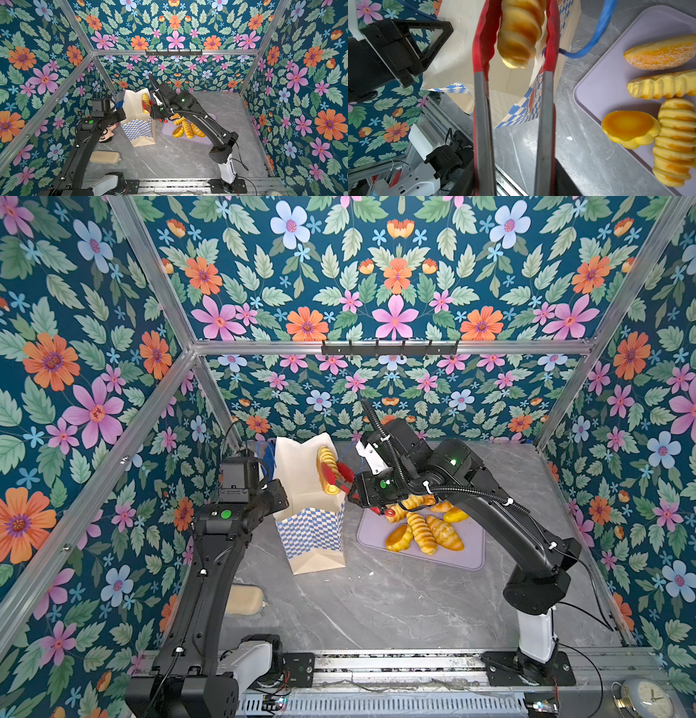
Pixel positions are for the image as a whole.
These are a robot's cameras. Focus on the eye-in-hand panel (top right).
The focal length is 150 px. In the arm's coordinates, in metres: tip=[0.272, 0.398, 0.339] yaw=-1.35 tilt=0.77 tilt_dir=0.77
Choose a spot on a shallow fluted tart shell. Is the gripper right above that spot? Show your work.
Shallow fluted tart shell: pixel (628, 128)
Where the gripper would land: (512, 165)
Gap right in the image ≈ 0.114 m
Gap up in the image ≈ -0.002 m
Image right, in the arm's axes = (cos(yaw), sin(yaw)) = (cos(-1.35), sin(-1.35)) = (0.219, -0.976)
Image up, in the arm's axes = (-sin(yaw), cos(yaw)) = (0.976, 0.219)
Move = gap right × image right + gap up × image up = 0.114 × (0.219, -0.976) + (-0.002) × (0.976, 0.219) = (0.023, -0.112) m
Target = tip + move = (0.272, 0.398) + (0.023, -0.112) = (0.295, 0.286) m
Distance to move = √(0.023² + (-0.112)²) = 0.114 m
Lined up (within 0.02 m)? 0.114 ≥ 0.02, so no
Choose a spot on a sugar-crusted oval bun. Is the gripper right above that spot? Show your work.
Sugar-crusted oval bun: pixel (664, 51)
Where the gripper would land: (512, 165)
Gap right in the image ≈ 0.180 m
Gap up in the image ≈ 0.129 m
Image right, in the arm's axes = (cos(yaw), sin(yaw)) = (cos(-1.35), sin(-1.35)) = (0.219, -0.976)
Image up, in the arm's axes = (-sin(yaw), cos(yaw)) = (0.976, 0.219)
Move = gap right × image right + gap up × image up = 0.180 × (0.219, -0.976) + 0.129 × (0.976, 0.219) = (0.165, -0.147) m
Target = tip + move = (0.272, 0.398) + (0.165, -0.147) = (0.437, 0.251) m
Distance to move = √(0.165² + (-0.147)²) = 0.221 m
Lined up (within 0.02 m)? 0.221 ≥ 0.02, so no
